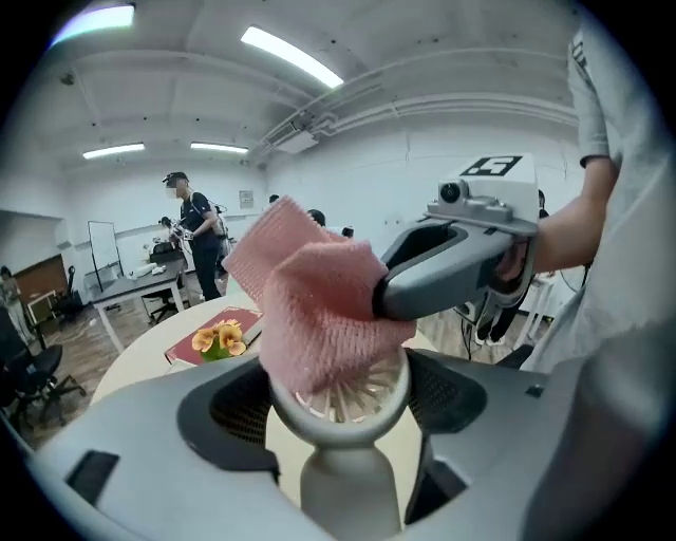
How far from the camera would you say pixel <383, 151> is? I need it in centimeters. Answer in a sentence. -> The z-distance from the camera to pixel <383, 151> is 236.9 cm.
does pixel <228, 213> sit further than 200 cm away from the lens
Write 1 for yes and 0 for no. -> 1
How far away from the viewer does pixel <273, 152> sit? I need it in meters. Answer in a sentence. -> Measured from the camera, pixel <273, 152> is 3.785 m away.
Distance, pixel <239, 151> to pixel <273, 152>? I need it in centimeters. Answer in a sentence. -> A string stretched from pixel <239, 151> to pixel <273, 152> would measure 135.0 cm.
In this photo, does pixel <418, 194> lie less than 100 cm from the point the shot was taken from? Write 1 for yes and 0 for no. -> 0
